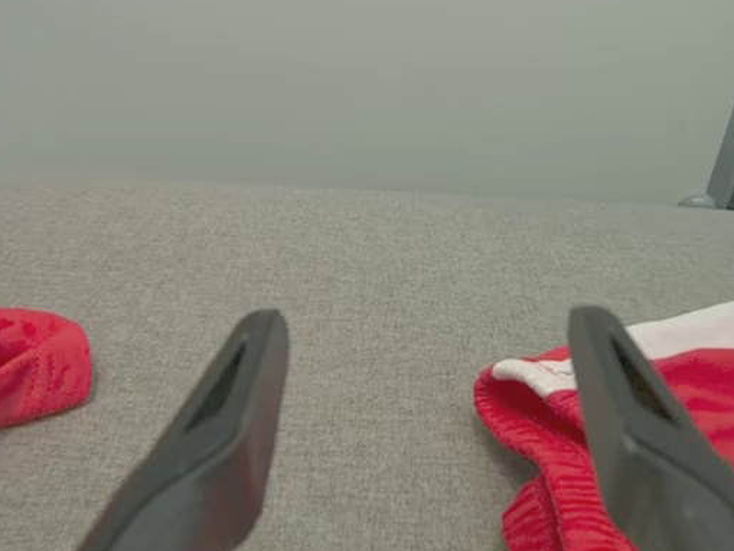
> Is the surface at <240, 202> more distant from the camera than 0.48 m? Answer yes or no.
no
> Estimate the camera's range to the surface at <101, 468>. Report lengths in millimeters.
approx. 215 mm
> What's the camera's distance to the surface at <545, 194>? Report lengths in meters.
approx. 0.680 m
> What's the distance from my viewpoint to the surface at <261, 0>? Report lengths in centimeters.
approx. 60.4 cm
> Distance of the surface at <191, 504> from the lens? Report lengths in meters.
approx. 0.074 m
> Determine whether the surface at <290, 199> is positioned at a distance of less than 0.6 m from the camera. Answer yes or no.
yes
